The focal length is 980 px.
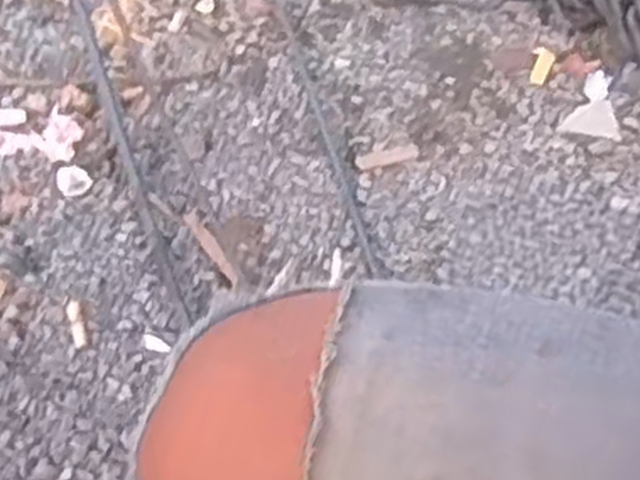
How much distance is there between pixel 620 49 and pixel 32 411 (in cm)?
60.2

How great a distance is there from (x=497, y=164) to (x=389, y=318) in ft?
1.630

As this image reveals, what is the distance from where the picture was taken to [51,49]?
888mm

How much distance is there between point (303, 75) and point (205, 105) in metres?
0.094

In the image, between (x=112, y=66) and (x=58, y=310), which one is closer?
(x=58, y=310)

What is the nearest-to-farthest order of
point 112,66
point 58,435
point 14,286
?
point 58,435, point 14,286, point 112,66

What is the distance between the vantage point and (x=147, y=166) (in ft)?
2.683

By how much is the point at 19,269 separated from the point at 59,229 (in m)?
0.049

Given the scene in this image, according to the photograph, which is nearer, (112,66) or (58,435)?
(58,435)

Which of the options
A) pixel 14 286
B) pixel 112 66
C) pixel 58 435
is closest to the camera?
pixel 58 435

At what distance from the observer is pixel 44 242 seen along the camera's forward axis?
30.22 inches

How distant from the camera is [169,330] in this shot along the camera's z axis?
2.406ft

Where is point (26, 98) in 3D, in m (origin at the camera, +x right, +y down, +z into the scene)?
(-0.257, -0.123, 0.852)

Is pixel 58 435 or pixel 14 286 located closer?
pixel 58 435

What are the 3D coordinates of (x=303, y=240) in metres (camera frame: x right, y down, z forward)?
(-0.014, 0.001, 0.787)

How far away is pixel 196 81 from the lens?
881 mm

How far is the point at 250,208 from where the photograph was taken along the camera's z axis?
802mm

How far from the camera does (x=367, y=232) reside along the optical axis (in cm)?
79.6

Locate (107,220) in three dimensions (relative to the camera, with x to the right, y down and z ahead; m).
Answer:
(-0.172, -0.016, 0.784)

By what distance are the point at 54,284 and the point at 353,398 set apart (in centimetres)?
45.4

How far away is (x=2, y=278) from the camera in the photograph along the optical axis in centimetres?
74.2

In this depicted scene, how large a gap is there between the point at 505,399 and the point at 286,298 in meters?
0.103

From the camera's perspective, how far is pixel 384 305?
0.385 m
